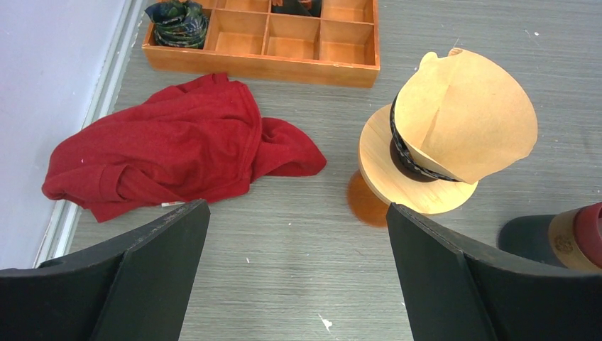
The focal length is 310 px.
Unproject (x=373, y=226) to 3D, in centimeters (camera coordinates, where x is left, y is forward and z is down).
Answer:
(-9.6, 40.9, 7.1)

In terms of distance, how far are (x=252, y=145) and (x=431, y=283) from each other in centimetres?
31.7

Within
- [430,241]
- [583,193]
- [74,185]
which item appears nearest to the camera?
[430,241]

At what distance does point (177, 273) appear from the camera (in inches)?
4.44

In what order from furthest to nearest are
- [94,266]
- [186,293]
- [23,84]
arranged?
1. [23,84]
2. [186,293]
3. [94,266]

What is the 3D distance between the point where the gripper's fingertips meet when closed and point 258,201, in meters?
0.268

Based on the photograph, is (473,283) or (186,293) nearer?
(473,283)

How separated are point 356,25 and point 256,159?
0.896ft

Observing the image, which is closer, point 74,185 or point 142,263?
point 142,263

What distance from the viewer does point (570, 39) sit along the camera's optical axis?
561 millimetres

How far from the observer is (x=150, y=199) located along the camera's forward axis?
0.358 metres

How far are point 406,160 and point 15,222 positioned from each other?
463 mm

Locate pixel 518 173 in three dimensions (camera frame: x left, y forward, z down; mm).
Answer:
(-324, 452, 2)

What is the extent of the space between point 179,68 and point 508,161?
17.49 inches

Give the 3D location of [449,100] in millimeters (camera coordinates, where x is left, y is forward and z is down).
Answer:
(-131, 268, -63)

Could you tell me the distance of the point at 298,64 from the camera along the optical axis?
0.447m

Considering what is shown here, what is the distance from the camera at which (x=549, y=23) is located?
574 millimetres

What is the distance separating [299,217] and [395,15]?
1.350 ft

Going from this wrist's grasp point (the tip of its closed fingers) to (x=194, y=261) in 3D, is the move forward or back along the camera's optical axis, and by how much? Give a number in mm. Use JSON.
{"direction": "back", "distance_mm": 19}

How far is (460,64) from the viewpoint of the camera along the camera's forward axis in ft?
0.803

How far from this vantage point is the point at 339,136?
1.493 feet

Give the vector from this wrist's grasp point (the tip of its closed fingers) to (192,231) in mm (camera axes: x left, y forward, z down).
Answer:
(43, -22, 7)

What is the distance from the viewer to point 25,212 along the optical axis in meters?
0.389

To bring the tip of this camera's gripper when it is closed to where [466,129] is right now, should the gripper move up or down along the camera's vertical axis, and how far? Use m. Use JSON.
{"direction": "up", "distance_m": 0.055}

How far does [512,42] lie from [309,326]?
0.590 meters

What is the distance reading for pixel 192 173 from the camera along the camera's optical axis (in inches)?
15.18

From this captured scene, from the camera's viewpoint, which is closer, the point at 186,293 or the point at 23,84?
the point at 186,293
